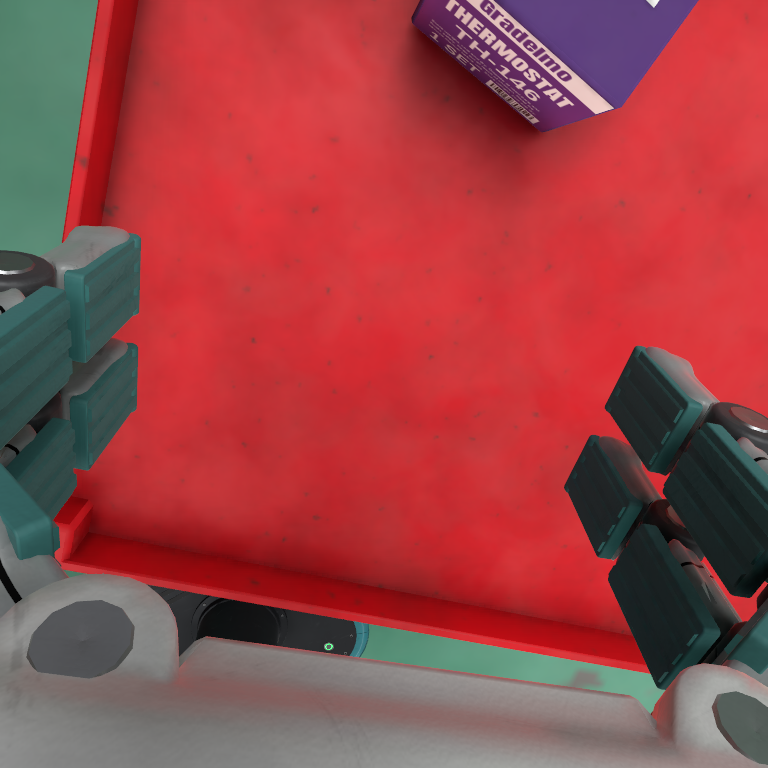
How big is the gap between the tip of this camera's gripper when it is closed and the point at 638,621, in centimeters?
8.1

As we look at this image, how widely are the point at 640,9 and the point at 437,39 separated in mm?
94

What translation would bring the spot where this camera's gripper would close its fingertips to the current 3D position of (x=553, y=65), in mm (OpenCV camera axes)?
(66, -120, 72)

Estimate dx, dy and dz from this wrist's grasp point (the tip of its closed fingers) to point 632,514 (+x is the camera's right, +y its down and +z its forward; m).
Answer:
(0.060, 0.033, -0.012)

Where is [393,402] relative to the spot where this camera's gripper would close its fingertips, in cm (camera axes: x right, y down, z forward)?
(0.7, 1.3, 18.0)

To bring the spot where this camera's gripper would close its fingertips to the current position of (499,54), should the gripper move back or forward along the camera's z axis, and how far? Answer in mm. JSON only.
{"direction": "forward", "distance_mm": 93}

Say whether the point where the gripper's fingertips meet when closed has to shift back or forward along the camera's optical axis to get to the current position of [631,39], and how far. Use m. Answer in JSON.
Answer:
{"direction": "forward", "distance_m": 0.063}

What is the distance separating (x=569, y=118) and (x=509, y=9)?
6.4 centimetres

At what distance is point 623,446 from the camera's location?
0.154m

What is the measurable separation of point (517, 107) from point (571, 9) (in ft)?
0.249

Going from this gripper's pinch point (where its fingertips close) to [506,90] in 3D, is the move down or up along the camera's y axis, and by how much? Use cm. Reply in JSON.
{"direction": "up", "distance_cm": 13.6}

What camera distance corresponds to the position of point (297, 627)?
122.2 centimetres

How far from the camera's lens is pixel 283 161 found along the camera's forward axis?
28.5 cm

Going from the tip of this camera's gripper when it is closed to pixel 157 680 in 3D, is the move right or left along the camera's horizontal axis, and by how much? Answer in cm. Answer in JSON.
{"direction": "left", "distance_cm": 1.7}

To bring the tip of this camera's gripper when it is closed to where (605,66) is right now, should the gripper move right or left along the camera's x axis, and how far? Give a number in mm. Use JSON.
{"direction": "right", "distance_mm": 83}

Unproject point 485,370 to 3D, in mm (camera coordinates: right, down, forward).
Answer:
(58, -8, 329)

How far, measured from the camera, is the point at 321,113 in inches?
11.06

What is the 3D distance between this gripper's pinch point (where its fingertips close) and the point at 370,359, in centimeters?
17.2

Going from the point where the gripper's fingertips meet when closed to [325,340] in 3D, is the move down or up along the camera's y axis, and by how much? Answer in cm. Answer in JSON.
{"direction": "up", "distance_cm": 2.2}

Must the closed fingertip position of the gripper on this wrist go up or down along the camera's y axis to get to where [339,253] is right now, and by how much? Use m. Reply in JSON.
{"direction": "up", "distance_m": 0.066}
